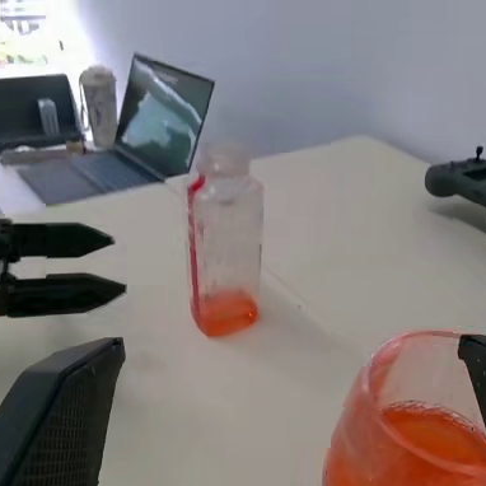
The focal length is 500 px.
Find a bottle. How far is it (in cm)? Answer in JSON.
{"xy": [225, 197], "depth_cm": 36.8}
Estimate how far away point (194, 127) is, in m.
1.016
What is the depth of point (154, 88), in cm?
113.0
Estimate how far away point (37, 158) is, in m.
1.194
